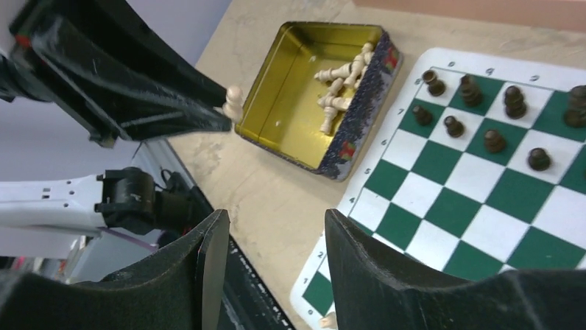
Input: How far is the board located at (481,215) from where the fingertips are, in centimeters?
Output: 22.0
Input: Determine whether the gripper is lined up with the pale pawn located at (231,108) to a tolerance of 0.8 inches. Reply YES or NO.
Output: NO
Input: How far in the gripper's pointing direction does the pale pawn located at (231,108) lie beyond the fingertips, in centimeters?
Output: 10.8
